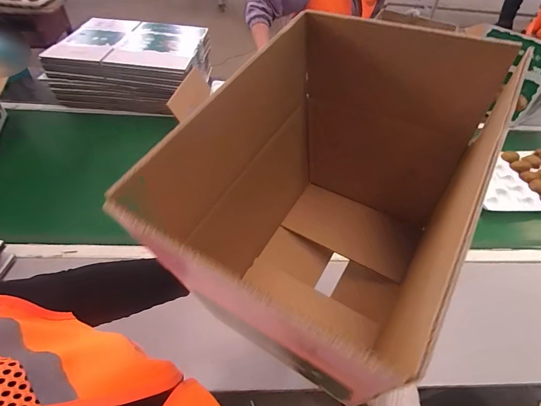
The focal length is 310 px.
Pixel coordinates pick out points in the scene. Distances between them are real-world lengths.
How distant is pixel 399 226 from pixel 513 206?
0.79m

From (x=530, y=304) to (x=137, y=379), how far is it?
100.0 centimetres

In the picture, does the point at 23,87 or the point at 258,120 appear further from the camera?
the point at 23,87

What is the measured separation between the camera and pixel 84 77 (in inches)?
46.83

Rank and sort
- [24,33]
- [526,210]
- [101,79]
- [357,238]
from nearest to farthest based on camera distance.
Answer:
1. [357,238]
2. [526,210]
3. [101,79]
4. [24,33]

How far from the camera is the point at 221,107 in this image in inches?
12.30

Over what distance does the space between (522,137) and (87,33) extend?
2.01 metres

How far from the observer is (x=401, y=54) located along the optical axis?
0.35 metres

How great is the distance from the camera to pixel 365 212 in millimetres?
584

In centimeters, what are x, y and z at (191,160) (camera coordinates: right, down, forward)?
(-8.4, -4.5, 33.4)

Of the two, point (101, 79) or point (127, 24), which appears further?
point (127, 24)

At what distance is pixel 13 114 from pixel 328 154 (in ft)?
4.44

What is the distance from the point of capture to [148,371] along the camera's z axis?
282 mm

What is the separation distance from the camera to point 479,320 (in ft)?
2.58

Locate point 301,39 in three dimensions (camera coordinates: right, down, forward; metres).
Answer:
(0.037, -0.197, 0.379)

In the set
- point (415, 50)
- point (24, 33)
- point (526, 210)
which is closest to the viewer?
point (415, 50)

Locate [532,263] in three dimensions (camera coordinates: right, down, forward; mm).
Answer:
(777, 180, 931)

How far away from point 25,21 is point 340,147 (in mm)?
2540

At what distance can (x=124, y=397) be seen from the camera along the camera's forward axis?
0.826 feet

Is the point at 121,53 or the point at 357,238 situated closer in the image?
the point at 357,238

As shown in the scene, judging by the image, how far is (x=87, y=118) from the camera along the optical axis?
127.5cm

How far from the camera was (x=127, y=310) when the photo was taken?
466 millimetres

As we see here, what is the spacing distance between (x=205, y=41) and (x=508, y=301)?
4.799 ft
